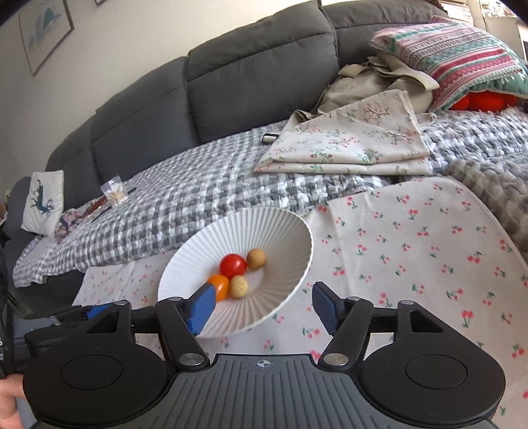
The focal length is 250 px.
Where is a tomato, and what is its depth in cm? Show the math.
Position in the image: (233, 265)
Opposite edges: (219, 271), (245, 260)
Span in pixels = √((245 − 219)² + (271 − 260)²) = 28 px
Real span ≈ 3.7 cm
Depth = focal length × real span / span in pixels = 250 × 3.7 / 28 = 33.0 cm
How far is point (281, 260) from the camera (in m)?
0.31
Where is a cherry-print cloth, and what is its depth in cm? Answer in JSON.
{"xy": [422, 240], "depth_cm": 25.0}
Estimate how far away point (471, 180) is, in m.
0.25
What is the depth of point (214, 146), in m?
0.78
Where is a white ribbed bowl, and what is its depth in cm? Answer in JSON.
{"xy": [277, 231], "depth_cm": 33.8}
